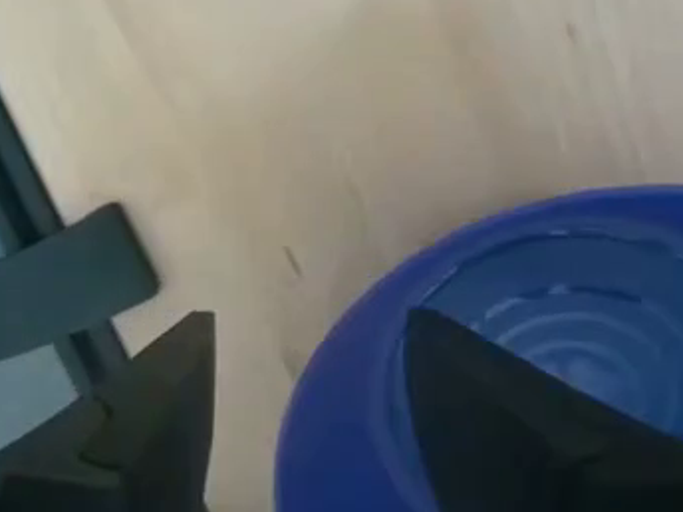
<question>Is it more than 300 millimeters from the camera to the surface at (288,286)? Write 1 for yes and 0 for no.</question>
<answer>0</answer>
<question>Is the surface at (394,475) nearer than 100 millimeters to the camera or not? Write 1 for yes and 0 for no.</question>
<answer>0</answer>
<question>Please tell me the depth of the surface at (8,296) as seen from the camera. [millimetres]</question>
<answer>167 millimeters</answer>
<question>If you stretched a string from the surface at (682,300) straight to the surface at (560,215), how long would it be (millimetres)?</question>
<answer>30 millimeters</answer>
